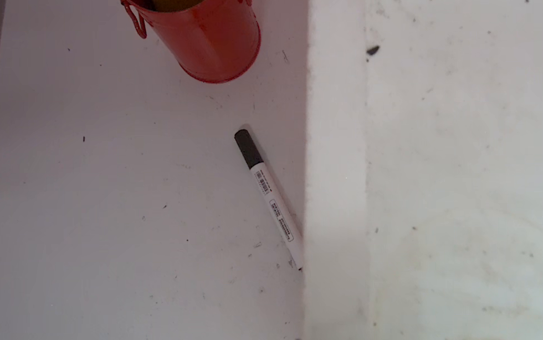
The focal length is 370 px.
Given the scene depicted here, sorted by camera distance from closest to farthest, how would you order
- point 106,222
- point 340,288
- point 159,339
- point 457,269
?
point 340,288 → point 457,269 → point 159,339 → point 106,222

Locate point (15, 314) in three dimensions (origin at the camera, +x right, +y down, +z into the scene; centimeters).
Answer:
(-22.5, 12.1, 37.9)

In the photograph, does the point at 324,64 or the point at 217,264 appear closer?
the point at 324,64

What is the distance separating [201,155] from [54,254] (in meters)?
0.159

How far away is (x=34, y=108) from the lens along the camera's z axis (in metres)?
0.421

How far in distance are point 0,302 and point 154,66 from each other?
0.248 meters

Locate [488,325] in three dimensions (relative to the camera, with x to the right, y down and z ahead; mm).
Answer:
(64, 43, 102)

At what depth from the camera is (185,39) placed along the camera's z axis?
0.324m

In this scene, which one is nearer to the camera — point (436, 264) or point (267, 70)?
point (436, 264)

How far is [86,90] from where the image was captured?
1.361ft

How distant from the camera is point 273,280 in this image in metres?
0.343

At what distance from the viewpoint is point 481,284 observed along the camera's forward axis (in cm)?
10.4

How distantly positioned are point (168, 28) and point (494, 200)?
0.906 ft

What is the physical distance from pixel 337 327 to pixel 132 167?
0.342 meters

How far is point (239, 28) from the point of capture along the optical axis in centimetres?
34.2

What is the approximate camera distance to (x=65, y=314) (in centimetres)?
37.0

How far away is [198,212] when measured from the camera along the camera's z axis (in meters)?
0.367

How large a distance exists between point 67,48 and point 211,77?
165 millimetres

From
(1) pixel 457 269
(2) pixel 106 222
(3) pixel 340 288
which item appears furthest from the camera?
(2) pixel 106 222

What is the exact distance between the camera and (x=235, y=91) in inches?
15.24

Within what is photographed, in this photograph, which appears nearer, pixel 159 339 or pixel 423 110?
pixel 423 110

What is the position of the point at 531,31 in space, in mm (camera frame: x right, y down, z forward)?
(91, -45, 117)

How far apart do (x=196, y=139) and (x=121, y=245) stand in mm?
115
